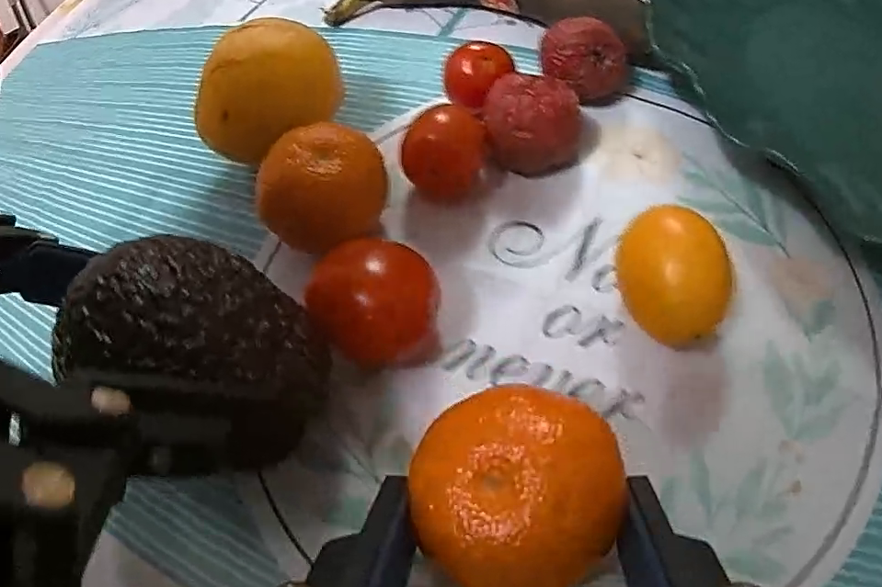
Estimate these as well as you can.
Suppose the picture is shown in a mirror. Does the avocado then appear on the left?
no

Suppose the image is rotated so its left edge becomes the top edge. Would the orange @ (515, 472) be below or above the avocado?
below

